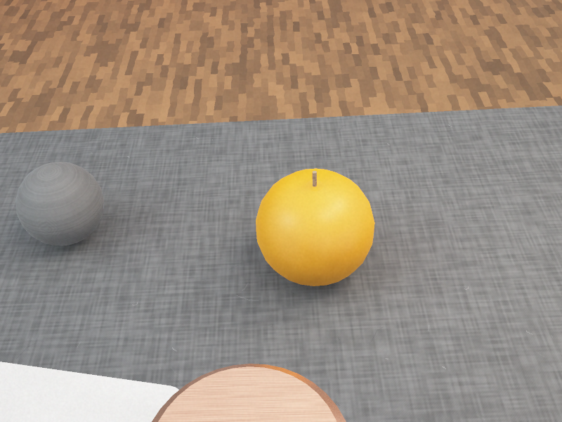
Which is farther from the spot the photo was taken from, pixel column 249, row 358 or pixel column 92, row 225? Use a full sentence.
Depth comparison of pixel column 249, row 358 and pixel column 92, row 225: the farther is pixel column 92, row 225.
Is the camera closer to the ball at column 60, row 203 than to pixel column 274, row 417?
no
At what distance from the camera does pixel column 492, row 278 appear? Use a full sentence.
The image puts pixel column 492, row 278 at a depth of 41.0 centimeters.
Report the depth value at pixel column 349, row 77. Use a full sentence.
The camera's distance to pixel column 349, row 77 comes out to 229.5 centimeters.
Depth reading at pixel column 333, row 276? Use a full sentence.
Along the camera's viewing axis, pixel column 333, row 276 is 38.2 centimeters out.
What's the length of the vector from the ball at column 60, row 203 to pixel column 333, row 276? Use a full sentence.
The distance of the ball at column 60, row 203 from pixel column 333, row 276 is about 17.9 centimeters.
